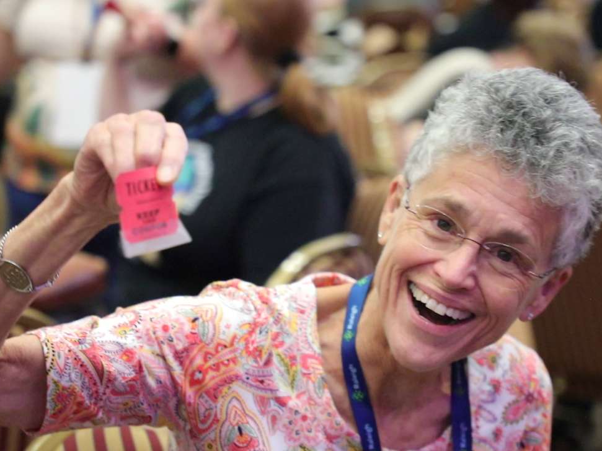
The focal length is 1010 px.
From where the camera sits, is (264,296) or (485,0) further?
(485,0)

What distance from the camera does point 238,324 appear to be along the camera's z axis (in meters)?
1.42

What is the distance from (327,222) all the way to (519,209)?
1.19 metres

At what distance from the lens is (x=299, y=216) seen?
98.6 inches

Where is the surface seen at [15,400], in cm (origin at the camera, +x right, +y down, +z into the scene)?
(-37, 22, 129)

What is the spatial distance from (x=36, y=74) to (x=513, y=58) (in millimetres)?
1819

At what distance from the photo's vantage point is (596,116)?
4.50 feet

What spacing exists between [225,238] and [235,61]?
1.70 ft

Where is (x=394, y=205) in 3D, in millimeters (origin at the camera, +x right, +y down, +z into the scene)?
(140, -30, 1506)

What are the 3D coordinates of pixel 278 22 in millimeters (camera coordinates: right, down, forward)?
(-62, -545, 2706)

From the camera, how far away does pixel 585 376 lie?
2975 mm

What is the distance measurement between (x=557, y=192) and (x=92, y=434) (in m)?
0.76

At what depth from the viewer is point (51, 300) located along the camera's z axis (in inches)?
88.9

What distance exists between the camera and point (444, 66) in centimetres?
457

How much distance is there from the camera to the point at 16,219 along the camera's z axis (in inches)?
129

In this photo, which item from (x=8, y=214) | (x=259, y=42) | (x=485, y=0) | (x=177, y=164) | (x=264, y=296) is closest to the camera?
(x=177, y=164)

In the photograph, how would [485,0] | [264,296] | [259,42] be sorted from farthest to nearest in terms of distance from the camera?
[485,0] > [259,42] > [264,296]

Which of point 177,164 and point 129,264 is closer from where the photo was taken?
point 177,164

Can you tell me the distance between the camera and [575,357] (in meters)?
2.96

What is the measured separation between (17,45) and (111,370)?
2550 millimetres

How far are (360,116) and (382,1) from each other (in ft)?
14.7

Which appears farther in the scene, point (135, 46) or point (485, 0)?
point (485, 0)

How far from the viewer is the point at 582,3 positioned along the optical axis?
32.1 feet
